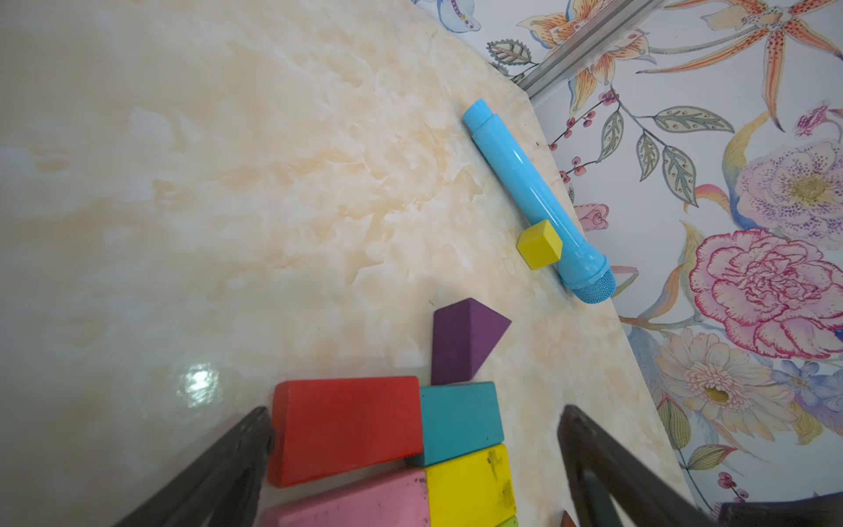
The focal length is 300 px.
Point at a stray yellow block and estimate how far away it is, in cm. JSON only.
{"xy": [470, 484], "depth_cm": 13.8}
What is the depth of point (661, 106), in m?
0.439
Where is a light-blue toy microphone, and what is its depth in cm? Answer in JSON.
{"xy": [584, 268], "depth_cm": 29.9}
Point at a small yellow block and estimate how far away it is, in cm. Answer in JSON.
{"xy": [540, 244], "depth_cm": 27.4}
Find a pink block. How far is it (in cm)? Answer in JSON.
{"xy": [387, 500], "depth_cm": 11.1}
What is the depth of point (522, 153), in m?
0.293
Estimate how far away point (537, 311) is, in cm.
27.3
